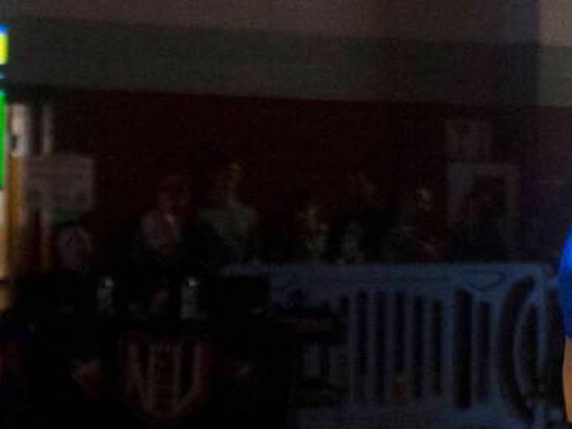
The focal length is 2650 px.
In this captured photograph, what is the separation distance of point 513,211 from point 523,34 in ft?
4.80

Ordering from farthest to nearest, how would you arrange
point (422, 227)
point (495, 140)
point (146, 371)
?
point (495, 140)
point (422, 227)
point (146, 371)

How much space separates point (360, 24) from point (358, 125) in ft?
2.81

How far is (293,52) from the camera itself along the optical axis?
22.0 m

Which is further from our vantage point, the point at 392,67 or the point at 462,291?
the point at 392,67

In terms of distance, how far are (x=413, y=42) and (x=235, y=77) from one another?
5.26 feet

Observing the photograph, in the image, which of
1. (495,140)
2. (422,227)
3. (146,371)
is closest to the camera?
(146,371)

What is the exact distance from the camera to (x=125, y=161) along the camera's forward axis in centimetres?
2147

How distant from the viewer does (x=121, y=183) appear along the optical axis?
21.5 metres

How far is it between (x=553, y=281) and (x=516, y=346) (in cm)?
45

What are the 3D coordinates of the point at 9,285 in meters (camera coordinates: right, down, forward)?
(-2.20, 0.57, 21.30)

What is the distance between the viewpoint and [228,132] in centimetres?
2183

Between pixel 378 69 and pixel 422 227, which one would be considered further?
pixel 378 69

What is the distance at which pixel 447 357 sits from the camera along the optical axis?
637 inches

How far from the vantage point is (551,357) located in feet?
51.4

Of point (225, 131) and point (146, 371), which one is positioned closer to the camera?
point (146, 371)

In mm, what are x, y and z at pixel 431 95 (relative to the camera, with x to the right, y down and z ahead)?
(1223, -1000, 22257)

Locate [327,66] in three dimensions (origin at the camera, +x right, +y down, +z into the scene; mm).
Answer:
(348, -1242, 22177)

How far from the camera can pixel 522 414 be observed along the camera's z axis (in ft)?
51.7

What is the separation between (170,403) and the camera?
15.5 meters

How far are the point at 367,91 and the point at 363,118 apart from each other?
0.23 metres

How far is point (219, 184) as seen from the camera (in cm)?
1955

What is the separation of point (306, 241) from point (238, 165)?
2.42 metres
